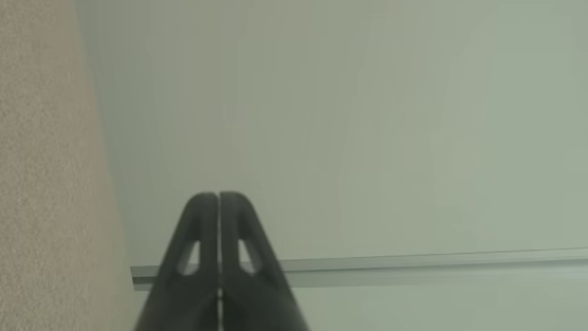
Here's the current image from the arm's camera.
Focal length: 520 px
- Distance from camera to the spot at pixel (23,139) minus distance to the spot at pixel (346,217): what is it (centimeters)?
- approx. -57.9 cm
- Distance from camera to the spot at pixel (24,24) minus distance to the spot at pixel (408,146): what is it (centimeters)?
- approx. -48.8 cm
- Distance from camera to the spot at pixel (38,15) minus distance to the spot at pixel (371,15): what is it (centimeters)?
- approx. -37.7 cm
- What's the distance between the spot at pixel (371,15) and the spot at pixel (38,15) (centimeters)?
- approx. 47.4 cm
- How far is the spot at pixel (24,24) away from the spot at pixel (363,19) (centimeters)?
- approx. 49.2 cm
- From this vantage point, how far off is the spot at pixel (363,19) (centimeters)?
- approx. 70.7 cm
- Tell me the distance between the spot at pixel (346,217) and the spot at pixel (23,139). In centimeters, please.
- approx. 63.5 cm
